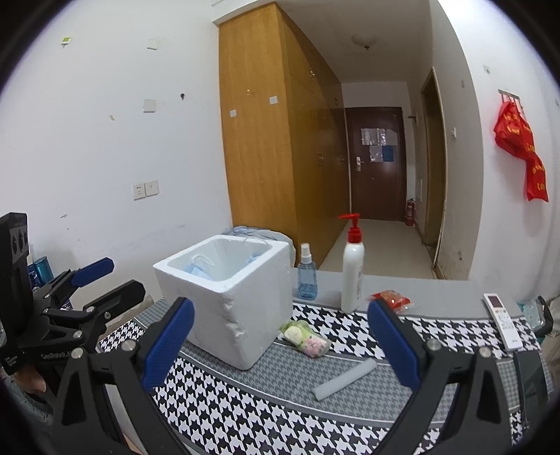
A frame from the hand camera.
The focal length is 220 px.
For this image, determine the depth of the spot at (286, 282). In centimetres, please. roughly 38 cm
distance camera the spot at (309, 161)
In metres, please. roughly 1.74 m
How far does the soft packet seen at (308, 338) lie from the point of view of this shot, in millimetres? roughly 324 mm
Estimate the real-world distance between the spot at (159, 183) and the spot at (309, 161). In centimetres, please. roughly 120 cm
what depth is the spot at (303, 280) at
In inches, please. roughly 18 in
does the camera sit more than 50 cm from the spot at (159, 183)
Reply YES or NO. YES
